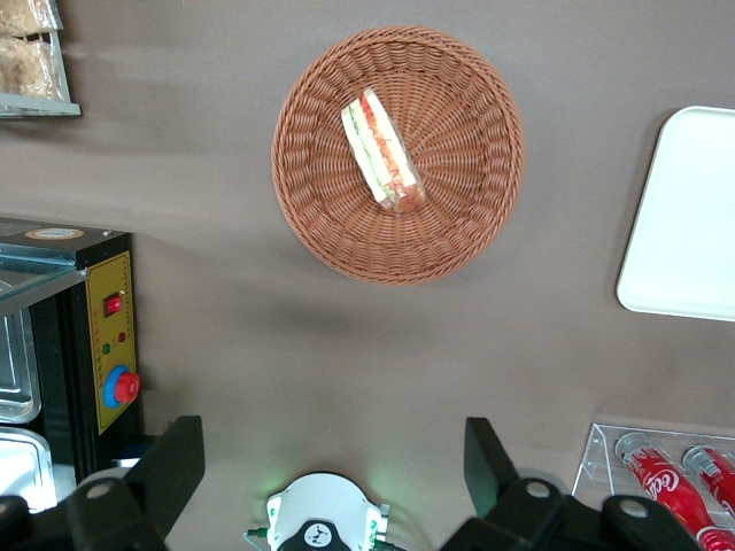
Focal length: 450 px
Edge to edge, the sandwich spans 5.3 centimeters.
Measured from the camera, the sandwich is 46.7 centimeters away.
